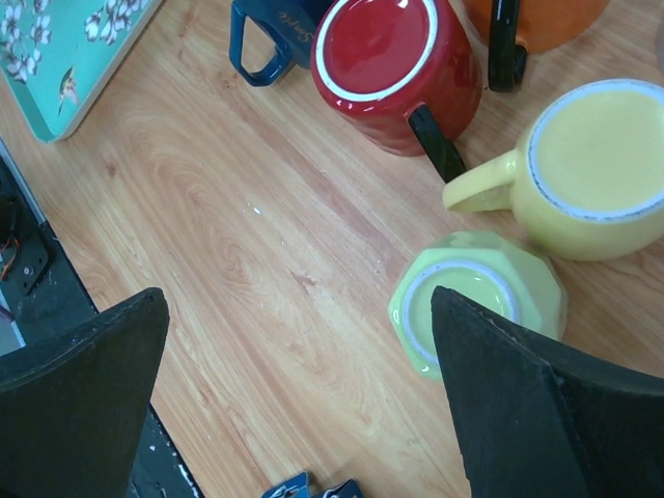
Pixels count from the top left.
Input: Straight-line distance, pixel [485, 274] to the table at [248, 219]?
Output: 23.4 cm
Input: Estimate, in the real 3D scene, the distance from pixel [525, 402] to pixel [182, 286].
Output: 36.2 cm
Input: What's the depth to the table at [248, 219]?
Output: 37.6 cm
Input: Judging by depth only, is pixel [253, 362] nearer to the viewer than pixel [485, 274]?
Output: no
